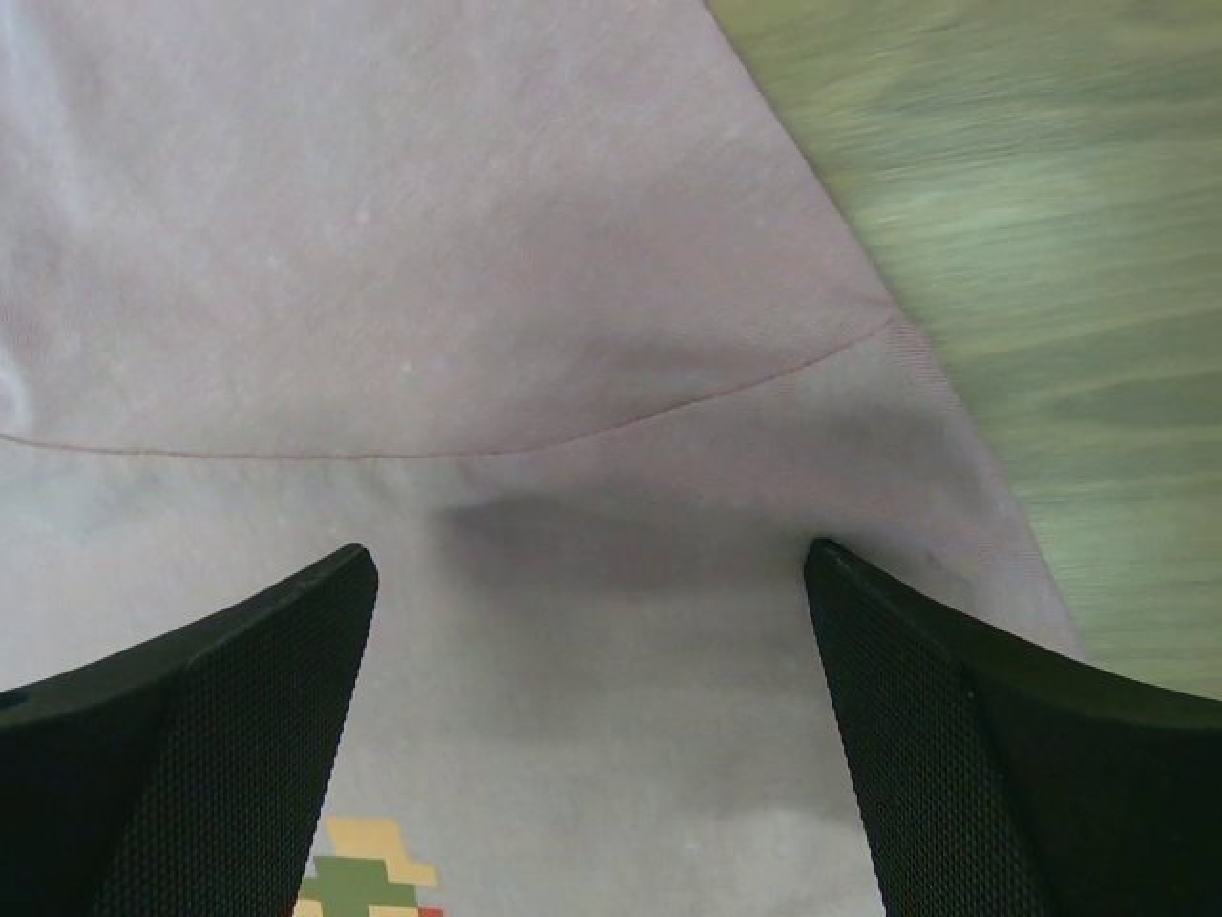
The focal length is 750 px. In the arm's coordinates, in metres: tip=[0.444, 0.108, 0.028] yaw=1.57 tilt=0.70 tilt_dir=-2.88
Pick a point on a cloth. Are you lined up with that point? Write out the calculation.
Cloth: at (480, 251)
Where the gripper would land if lowered vertically: (600, 541)
Error right in the picture ≈ -0.023 m
Error up in the picture ≈ 0.061 m
Picture right, in the arm's axes = (cos(yaw), sin(yaw)) = (cos(1.57), sin(1.57)) = (0.001, 1.000)
Picture up, in the arm's axes = (-sin(yaw), cos(yaw)) = (-1.000, 0.001)
Move = error right · picture right + error up · picture up = -0.023 · (0.001, 1.000) + 0.061 · (-1.000, 0.001) = (-0.061, -0.023) m
New position = tip + move = (0.444, 0.108) + (-0.061, -0.023) = (0.383, 0.085) m
Distance to move = √((-0.061)² + (-0.023)²) = 0.065 m
Lined up (within 0.02 m)? 0.065 ≥ 0.02, so no
